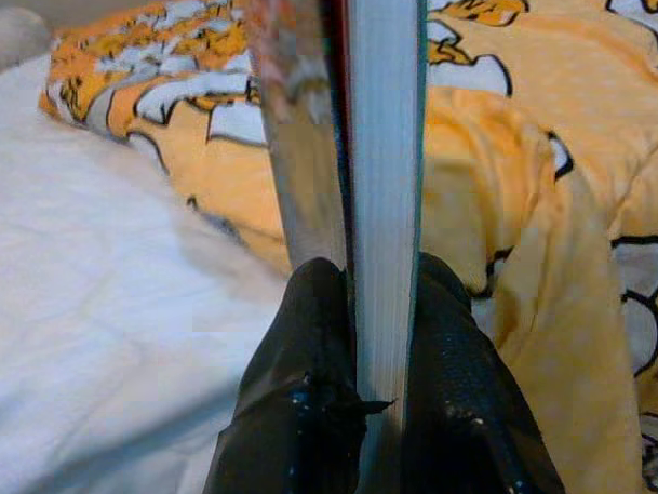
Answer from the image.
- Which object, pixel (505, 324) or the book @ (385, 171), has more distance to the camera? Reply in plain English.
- That's pixel (505, 324).
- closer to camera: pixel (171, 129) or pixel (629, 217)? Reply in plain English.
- Should be pixel (629, 217).
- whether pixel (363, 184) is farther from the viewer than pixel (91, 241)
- no
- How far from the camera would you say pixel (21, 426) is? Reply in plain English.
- Maybe 28.6 centimetres.
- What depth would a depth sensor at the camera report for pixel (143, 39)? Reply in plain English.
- 92.0 centimetres or so.
